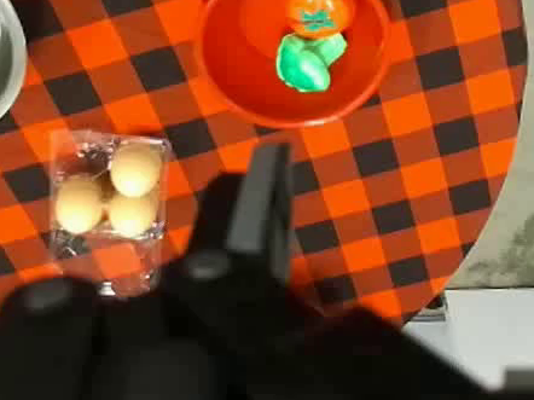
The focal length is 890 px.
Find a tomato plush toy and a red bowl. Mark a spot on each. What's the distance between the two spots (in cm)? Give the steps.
Tomato plush toy: pixel (321, 0), depth ≈ 73.1 cm
Red bowl: pixel (242, 30), depth ≈ 75.8 cm
Gap in the image plane ≈ 7.3 cm
Depth gap = 75.8 − 73.1 = 2.7 cm
Total distance = √(gap in the image plane² + depth gap²) = √(7.3² + 2.7²) = 7.8 cm
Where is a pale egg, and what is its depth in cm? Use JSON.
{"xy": [80, 193], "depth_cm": 80.4}
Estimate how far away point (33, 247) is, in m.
0.881
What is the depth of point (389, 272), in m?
0.929
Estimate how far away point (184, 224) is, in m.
0.881
